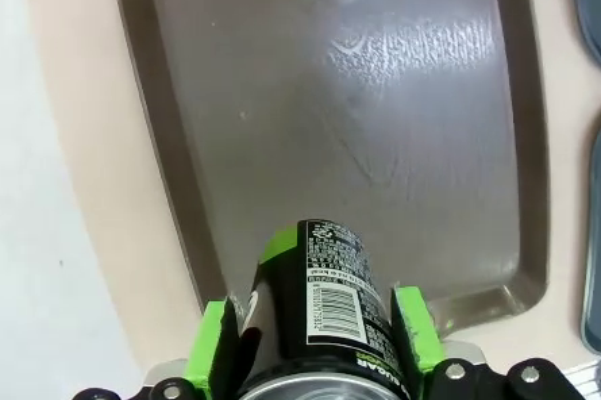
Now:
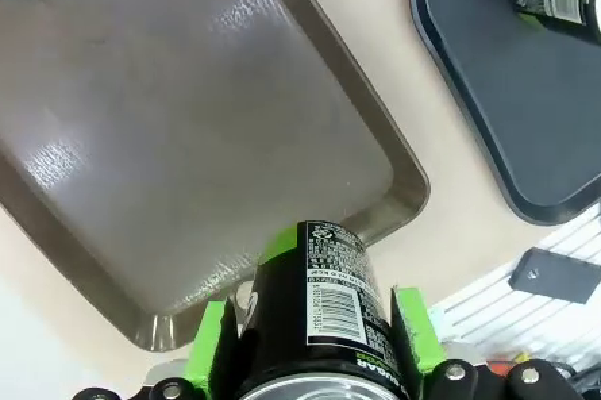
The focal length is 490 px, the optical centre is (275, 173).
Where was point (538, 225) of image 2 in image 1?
[589, 350]
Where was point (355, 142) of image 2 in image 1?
[502, 234]
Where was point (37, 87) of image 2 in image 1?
[255, 57]
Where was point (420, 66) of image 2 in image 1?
[573, 193]
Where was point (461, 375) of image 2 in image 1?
on the gripper
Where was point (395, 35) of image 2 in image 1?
[569, 161]
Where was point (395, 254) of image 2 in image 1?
[477, 340]
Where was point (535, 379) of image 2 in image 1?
on the gripper
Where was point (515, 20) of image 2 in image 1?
out of view
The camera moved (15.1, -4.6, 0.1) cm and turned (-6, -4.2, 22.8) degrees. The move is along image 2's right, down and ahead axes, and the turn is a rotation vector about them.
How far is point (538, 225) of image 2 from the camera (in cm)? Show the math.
Match in image 1: (589, 350)
Lens distortion: too large to triangulate
Depth: about 37.6 cm
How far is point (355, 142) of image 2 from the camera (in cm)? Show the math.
Match in image 1: (502, 234)
Lens distortion: too large to triangulate
Depth: about 35.4 cm
